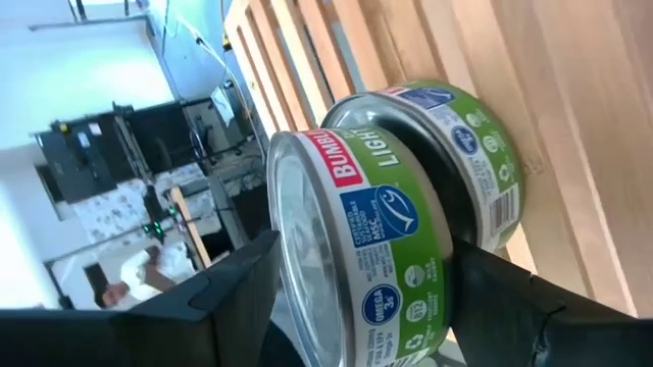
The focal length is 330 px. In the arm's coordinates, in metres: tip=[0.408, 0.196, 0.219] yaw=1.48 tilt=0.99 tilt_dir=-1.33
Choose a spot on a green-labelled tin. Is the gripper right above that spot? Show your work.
Green-labelled tin: pixel (356, 254)
Going straight down, the gripper lands at: (359, 244)
Error right in the picture: about 0.018 m
Error up in the picture: about 0.022 m (measured in the arm's xy plane; from this camera angle, the point appears below the landing spot)
Picture right, in the arm's axes = (cos(yaw), sin(yaw)) = (cos(1.48), sin(1.48)) = (0.091, 0.996)
Picture up, in the arm's axes = (-sin(yaw), cos(yaw)) = (-0.996, 0.091)
Move = error right * picture right + error up * picture up = 0.018 * (0.091, 0.996) + 0.022 * (-0.996, 0.091) = (-0.020, 0.020) m
Goal = tip + move = (0.408, 0.196) + (-0.020, 0.020) = (0.388, 0.216) m
Distance to move = sqrt((-0.020)^2 + 0.020^2) = 0.028 m
Lined up (within 0.02 m)? 0.028 >= 0.02, so no
